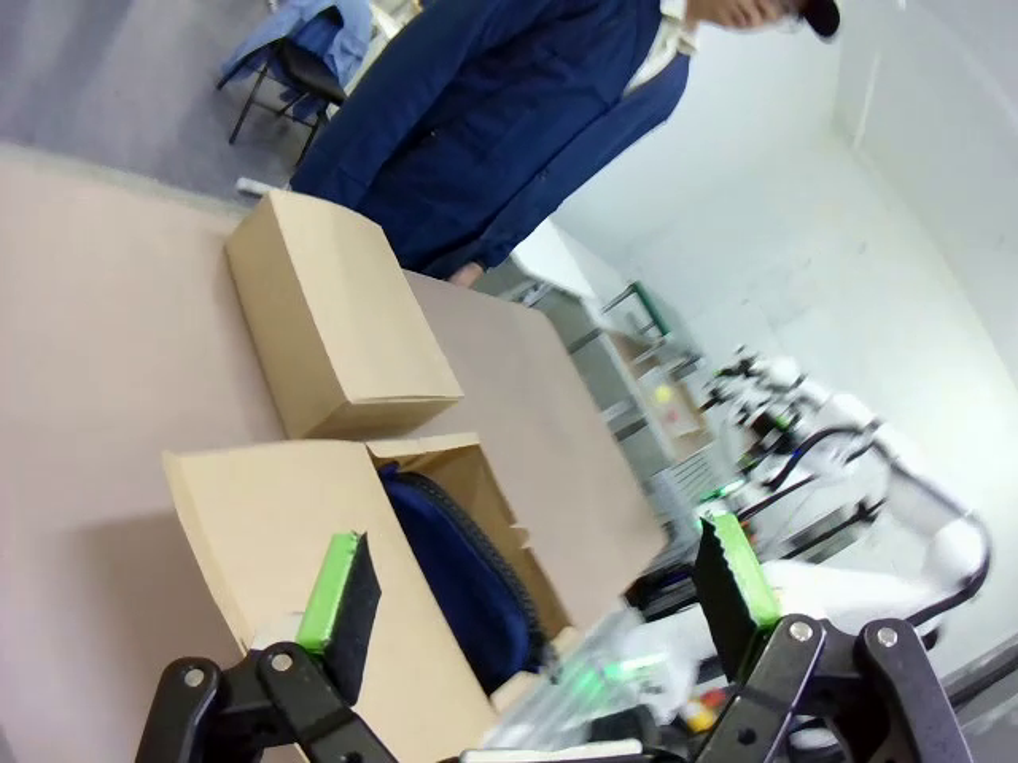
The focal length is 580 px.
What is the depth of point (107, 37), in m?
1.455
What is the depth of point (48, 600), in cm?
25.6
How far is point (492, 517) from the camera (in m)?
0.609
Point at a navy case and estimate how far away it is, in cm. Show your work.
Location: (463, 574)
Endpoints: (420, 474), (519, 672)
Apparent span = sqrt((519 - 420)^2 + (672 - 474)^2) = 221 px
Real span ≈ 19.1 cm
Distance from the camera = focal length * real span / apparent span = 580 * 19.1 / 221 = 50.1 cm
